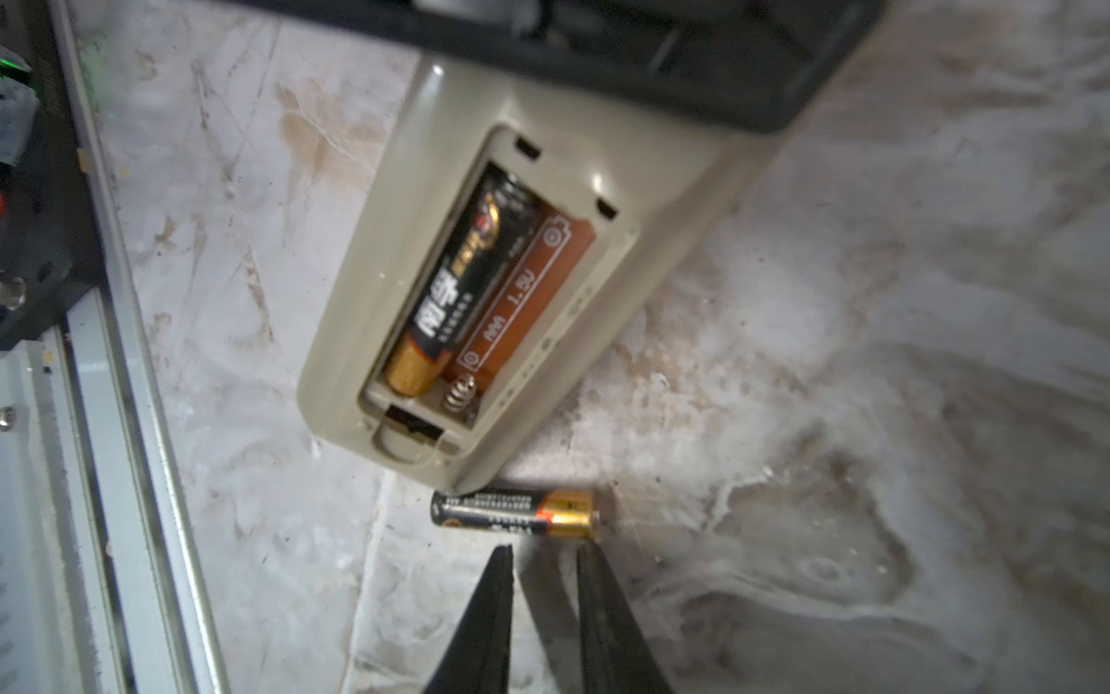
Using a heat-style depth colormap where near is light and far is dark, would the gold-ended battery near <533, 512> or the loaded battery near <495, 227> be the lighter patch? Select the gold-ended battery near <533, 512> or the loaded battery near <495, 227>.
(A) the loaded battery
(B) the gold-ended battery
Answer:
A
If the two were slid sideways, each keeping its distance from the camera, until they overlapped in the picture, which of the gold-ended battery near <533, 512> or the loaded battery near <495, 227> would be on top?
(A) the gold-ended battery
(B) the loaded battery
Answer:
B
